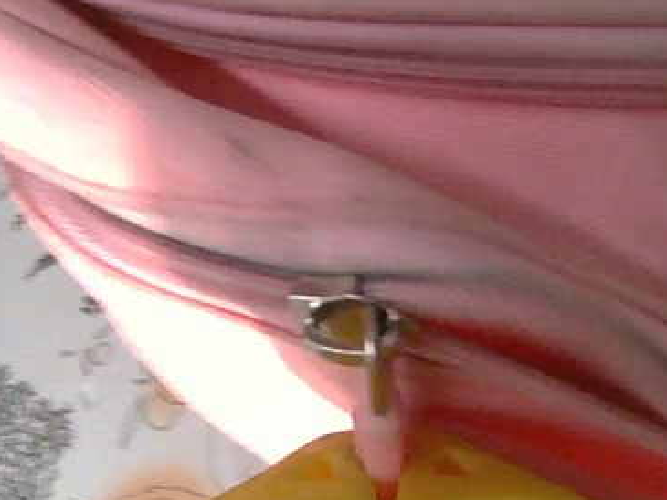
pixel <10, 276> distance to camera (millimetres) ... 215
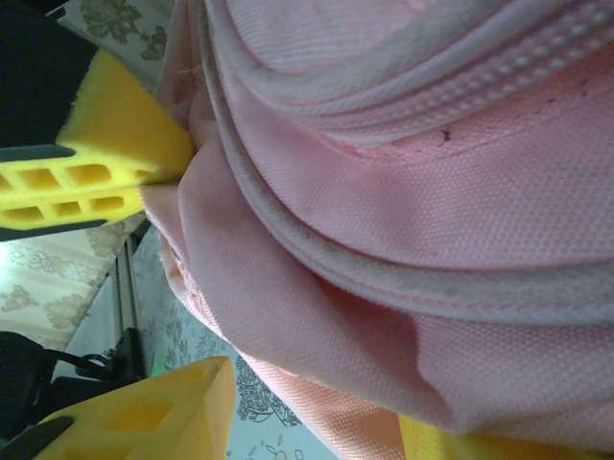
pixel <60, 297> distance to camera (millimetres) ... 576
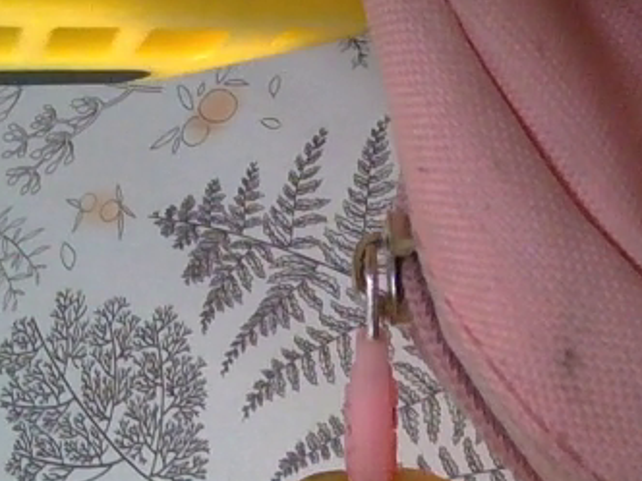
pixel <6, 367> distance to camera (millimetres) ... 213
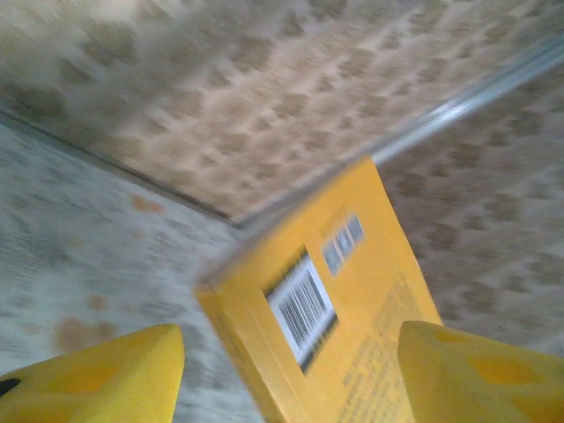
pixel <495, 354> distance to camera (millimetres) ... 71
